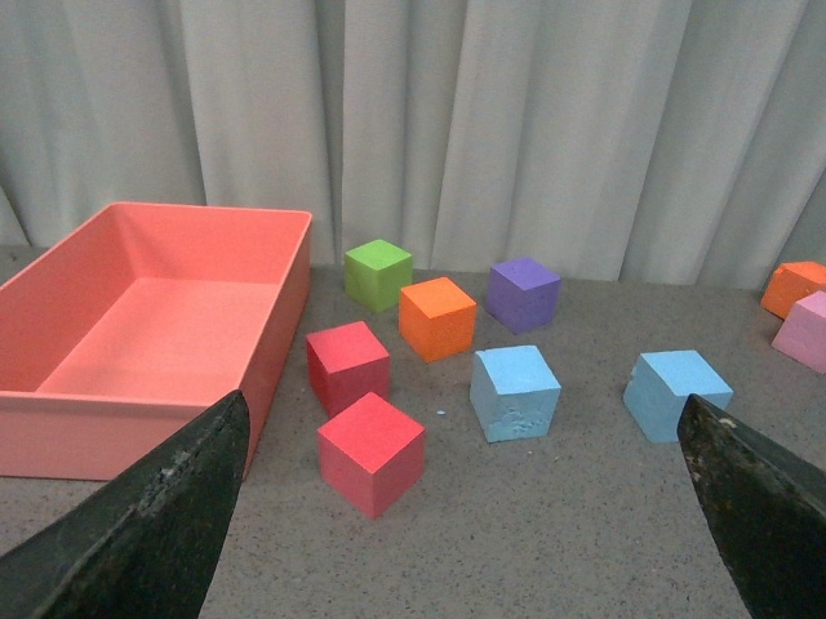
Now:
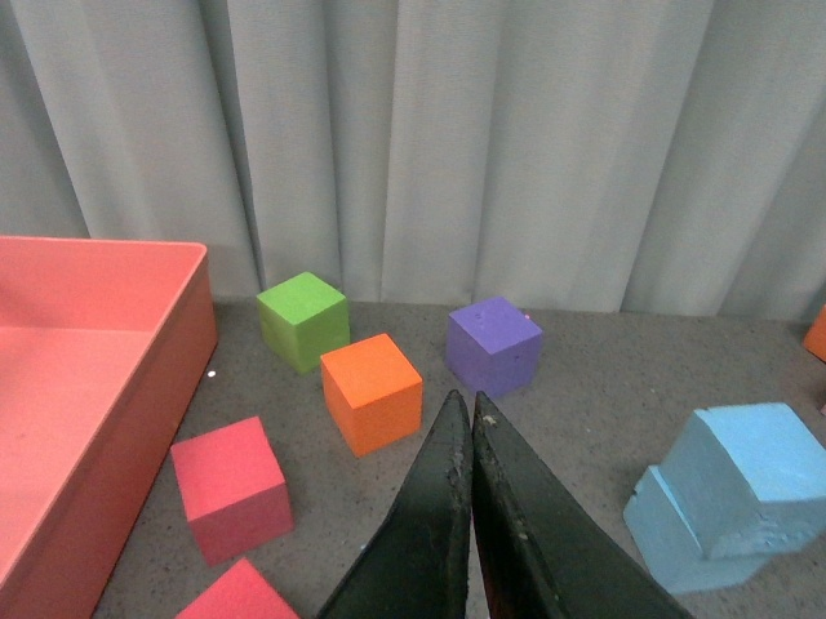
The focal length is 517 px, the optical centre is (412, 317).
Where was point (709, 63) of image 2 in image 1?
[680, 86]
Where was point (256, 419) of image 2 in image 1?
[362, 322]
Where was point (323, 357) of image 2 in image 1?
[402, 289]
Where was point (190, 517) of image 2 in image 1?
[330, 372]
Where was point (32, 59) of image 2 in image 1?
[192, 77]
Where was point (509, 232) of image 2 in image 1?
[532, 213]
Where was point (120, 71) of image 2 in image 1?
[254, 85]
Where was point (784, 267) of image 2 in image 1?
[746, 245]
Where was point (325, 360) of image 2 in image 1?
[404, 291]
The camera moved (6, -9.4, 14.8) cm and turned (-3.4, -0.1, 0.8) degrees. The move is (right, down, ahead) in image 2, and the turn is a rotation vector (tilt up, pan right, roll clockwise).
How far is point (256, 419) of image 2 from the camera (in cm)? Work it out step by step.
In image 1: (362, 322)
Lens distortion: small
With the camera's turn undone = (362, 322) rotated by (3.4, 0.1, -0.8) degrees = (363, 292)
Disparity in y = 292 - 419 = -127 px
Pixels from centre = 292 - 317 = -25 px
Depth = (focal length · move down - pixels from centre · move ahead) / disparity = (517 · (-9.4) - (-25) · 14.8) / (-127) = (-4859.8 - (-370)) / (-127) = -4489.8 / (-127) = 35.4 cm
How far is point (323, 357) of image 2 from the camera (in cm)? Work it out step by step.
In image 1: (402, 289)
Lens distortion: small
With the camera's turn undone = (402, 289) rotated by (3.4, 0.1, -0.8) degrees = (402, 258)
Disparity in y = 258 - 357 = -99 px
Pixels from centre = 258 - 317 = -59 px
Depth = (focal length · move down - pixels from centre · move ahead) / disparity = (517 · (-9.4) - (-59) · 14.8) / (-99) = (-4859.8 - (-873.2)) / (-99) = -3986.6 / (-99) = 40.3 cm
